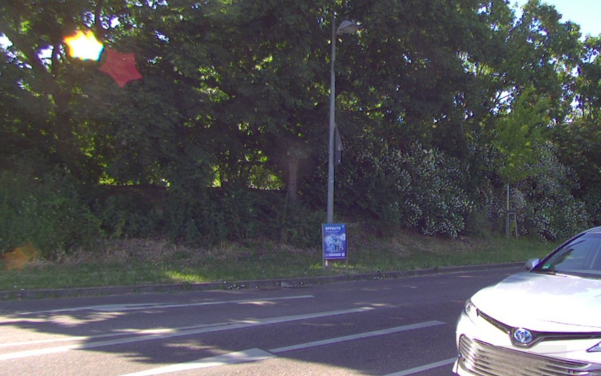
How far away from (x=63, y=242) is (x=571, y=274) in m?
11.3

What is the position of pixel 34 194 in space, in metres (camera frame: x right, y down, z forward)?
(-6.54, 0.19, 13.63)

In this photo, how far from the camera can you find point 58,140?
56.7 ft

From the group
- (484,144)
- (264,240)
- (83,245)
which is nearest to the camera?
(83,245)

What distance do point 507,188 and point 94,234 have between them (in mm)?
19819

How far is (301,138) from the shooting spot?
1588cm

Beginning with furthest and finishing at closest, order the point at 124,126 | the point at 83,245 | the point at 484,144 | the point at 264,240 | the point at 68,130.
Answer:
the point at 484,144 → the point at 68,130 → the point at 264,240 → the point at 83,245 → the point at 124,126

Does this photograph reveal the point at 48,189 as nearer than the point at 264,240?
Yes

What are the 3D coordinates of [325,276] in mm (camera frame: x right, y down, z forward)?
(606, 2035, 12426)

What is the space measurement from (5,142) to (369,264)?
11452mm

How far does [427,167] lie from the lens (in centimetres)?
2107

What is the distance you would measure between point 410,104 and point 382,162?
685 cm

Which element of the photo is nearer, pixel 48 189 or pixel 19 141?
pixel 48 189

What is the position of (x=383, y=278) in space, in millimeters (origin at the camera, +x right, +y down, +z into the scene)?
(2083, 2165, 12947)

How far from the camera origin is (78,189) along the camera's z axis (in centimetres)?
1480

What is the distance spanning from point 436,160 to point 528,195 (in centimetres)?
631

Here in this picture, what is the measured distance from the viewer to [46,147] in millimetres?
16824

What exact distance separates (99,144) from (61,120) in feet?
6.16

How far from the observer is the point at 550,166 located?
2585cm

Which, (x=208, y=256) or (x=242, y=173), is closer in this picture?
(x=208, y=256)

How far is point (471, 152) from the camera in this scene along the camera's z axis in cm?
2437

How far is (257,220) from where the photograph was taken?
52.7 ft

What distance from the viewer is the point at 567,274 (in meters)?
4.64
